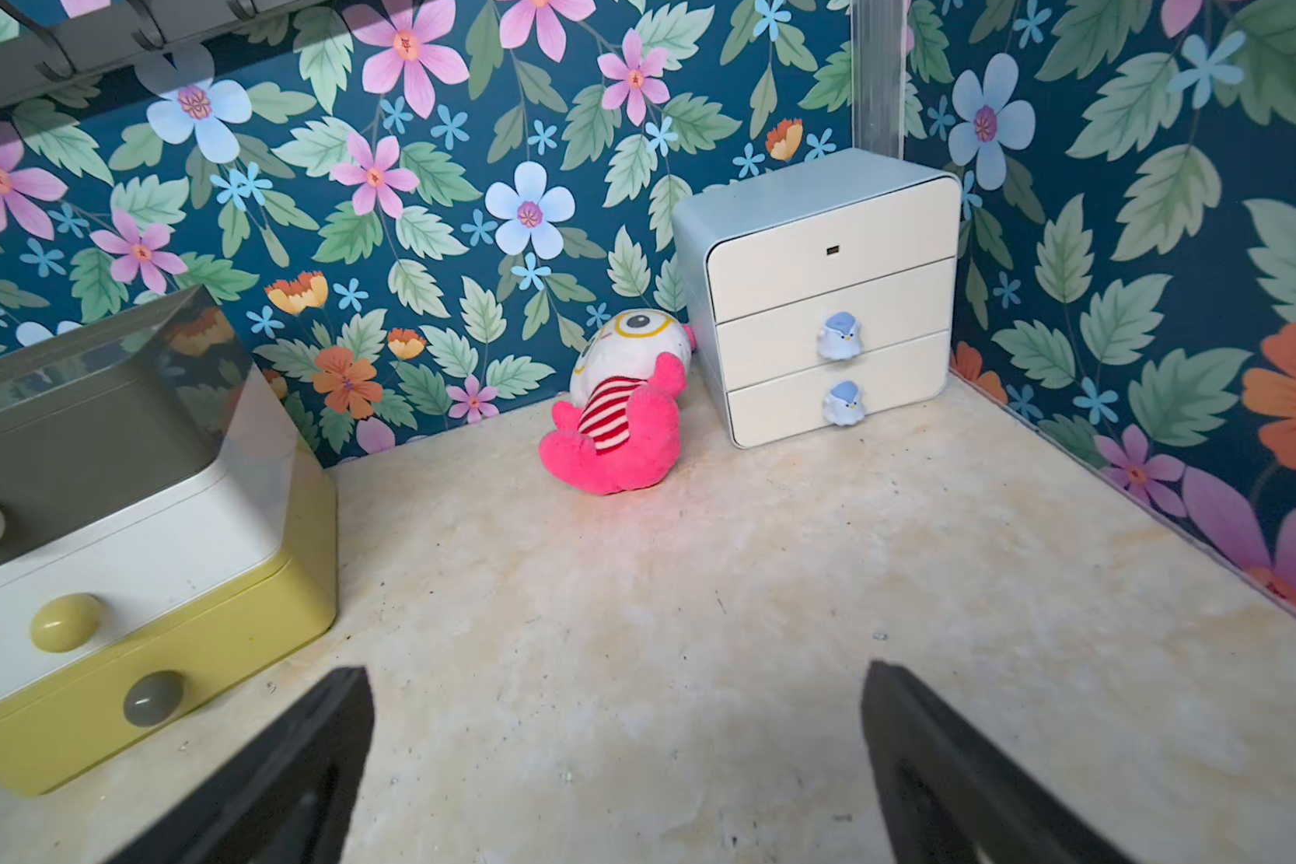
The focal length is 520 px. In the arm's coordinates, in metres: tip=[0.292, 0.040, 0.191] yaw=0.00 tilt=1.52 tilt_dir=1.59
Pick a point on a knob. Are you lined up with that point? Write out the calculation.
Knob: pixel (62, 627)
Where the gripper would land, going straight down: below the image
Gap right in the image ≈ -0.328 m
Gap up in the image ≈ 0.129 m
Image right, in the arm's axes = (cos(yaw), sin(yaw)) = (cos(0.00), sin(0.00)) = (1.000, 0.000)
Image up, in the arm's axes = (-sin(yaw), cos(yaw)) = (0.000, 1.000)
Move = gap right · image right + gap up · image up = -0.328 · (1.000, 0.000) + 0.129 · (0.000, 1.000) = (-0.328, 0.129) m
Goal = tip + move = (0.292, 0.040) + (-0.328, 0.129) = (-0.036, 0.169) m
Length of the move = √((-0.328)² + 0.129²) = 0.352 m
Lined up (within 0.02 m)? 0.352 ≥ 0.02, so no
